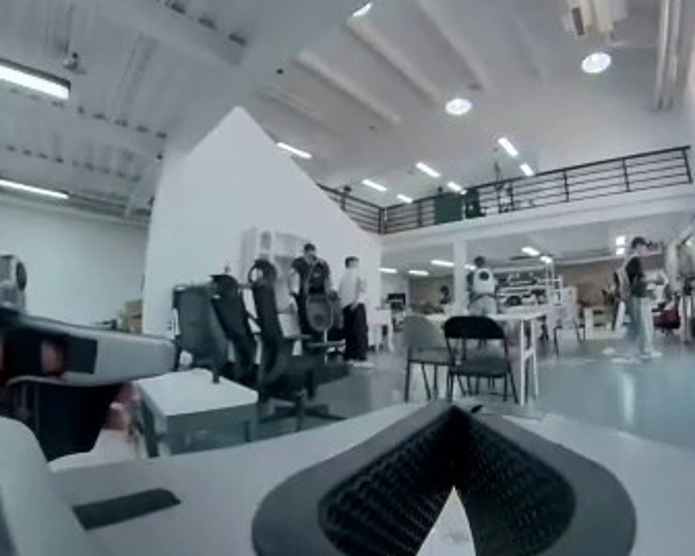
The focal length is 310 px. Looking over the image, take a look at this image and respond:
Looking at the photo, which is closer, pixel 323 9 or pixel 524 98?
pixel 323 9

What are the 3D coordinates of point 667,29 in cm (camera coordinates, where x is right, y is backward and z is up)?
(426.9, -204.7, 363.3)

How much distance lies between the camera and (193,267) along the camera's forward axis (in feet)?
10.943

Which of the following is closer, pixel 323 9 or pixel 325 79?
pixel 323 9

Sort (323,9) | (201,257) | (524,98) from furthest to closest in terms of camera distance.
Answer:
(524,98) → (201,257) → (323,9)

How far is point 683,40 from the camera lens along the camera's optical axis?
201.9 cm

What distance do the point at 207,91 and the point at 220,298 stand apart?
5.062 ft

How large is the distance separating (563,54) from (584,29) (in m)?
1.656

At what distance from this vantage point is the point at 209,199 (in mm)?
3535

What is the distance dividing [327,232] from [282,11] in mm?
3735

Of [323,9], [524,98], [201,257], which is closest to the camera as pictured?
[323,9]

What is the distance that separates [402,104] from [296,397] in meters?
6.932

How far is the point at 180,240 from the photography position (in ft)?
10.561

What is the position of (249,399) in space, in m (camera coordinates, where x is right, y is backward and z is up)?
(-0.435, -1.372, -0.517)

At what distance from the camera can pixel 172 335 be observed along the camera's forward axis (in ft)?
8.076

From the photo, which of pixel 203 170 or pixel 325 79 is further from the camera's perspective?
pixel 325 79

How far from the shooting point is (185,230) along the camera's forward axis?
3269 mm

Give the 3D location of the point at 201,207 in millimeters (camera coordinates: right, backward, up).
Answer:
(-1610, -3439, 721)

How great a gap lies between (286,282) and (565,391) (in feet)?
11.840

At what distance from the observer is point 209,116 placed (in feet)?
8.006

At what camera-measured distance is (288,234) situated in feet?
14.739

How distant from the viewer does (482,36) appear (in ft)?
14.069

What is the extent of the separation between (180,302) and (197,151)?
5.436 feet
